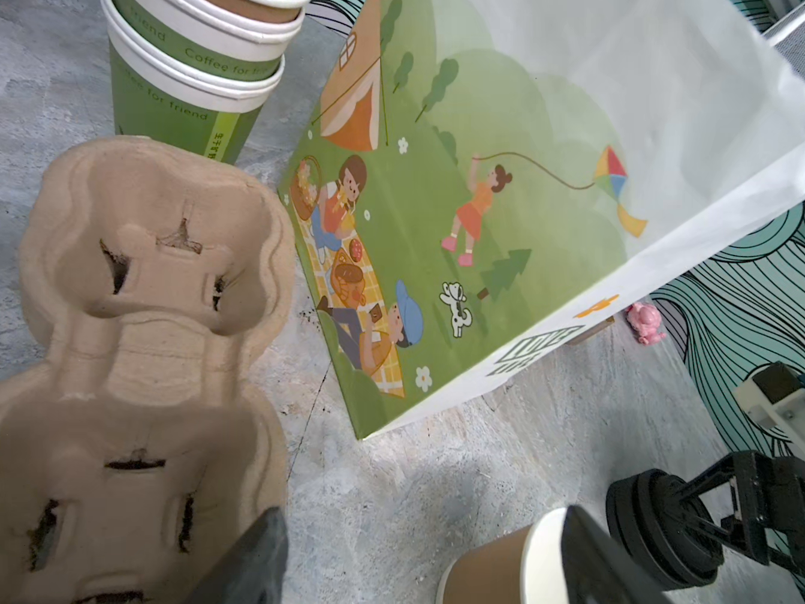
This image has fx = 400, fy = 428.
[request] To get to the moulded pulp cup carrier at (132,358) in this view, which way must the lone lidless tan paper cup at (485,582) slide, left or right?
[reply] left
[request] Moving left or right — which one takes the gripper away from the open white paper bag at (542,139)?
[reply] left
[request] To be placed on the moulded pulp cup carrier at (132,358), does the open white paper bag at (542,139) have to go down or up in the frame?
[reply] down
